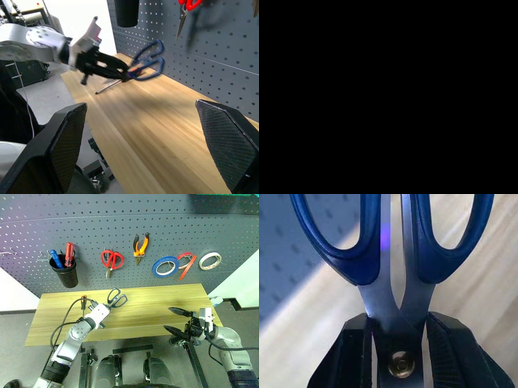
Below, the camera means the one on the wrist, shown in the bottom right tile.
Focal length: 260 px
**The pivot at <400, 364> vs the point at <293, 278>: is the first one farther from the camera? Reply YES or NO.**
NO.

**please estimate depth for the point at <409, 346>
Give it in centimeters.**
I'd estimate 9.6 cm.

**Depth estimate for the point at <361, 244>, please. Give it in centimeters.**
About 8.5 cm from the camera.

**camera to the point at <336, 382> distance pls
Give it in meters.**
It's 0.064 m away.

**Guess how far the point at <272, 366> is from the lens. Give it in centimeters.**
Depth: 24.0 cm.

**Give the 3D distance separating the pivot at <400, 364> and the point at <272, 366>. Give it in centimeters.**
Around 18.9 cm.

